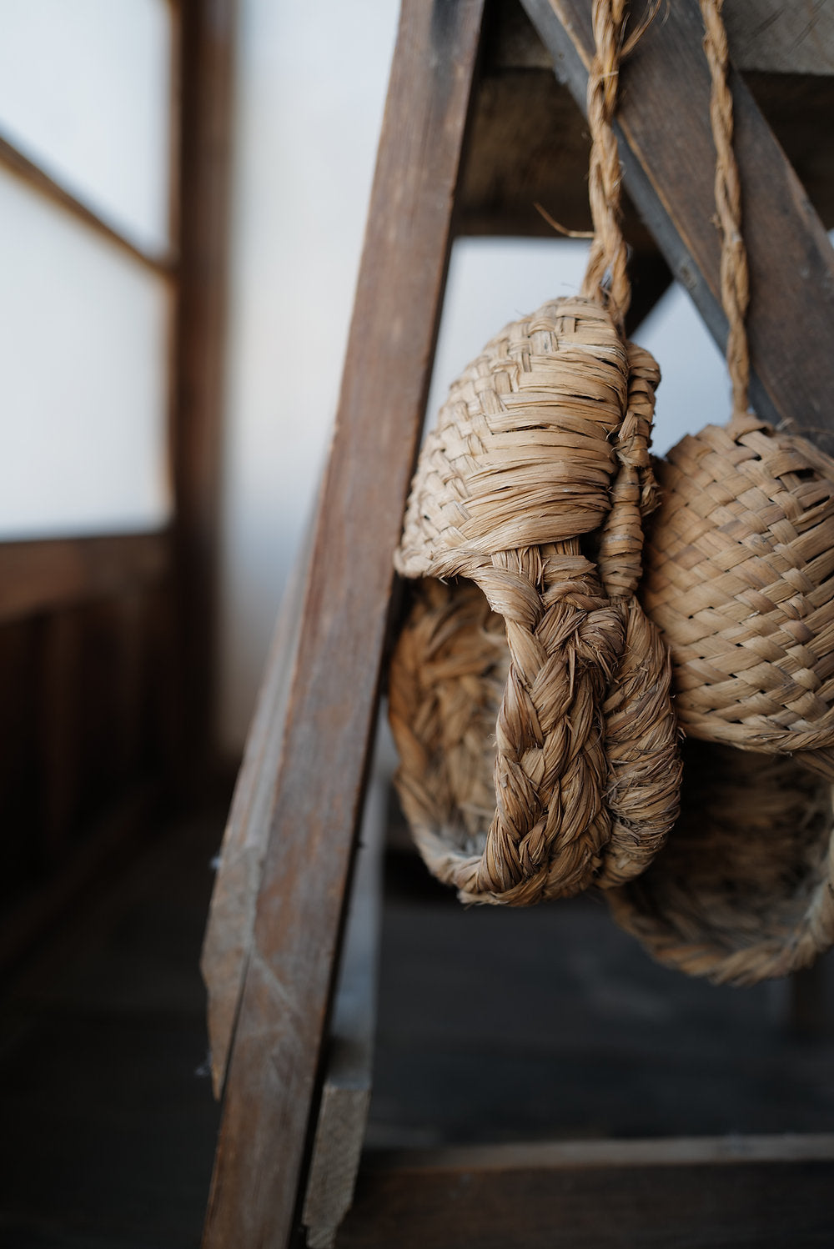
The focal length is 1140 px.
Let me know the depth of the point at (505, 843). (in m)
0.415 m
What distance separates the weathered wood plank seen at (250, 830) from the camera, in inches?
20.4 in
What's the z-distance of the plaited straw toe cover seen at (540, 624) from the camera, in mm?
406 mm
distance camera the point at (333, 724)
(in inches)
19.7 in
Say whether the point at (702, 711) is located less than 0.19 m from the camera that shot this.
no
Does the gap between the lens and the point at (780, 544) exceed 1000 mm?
no
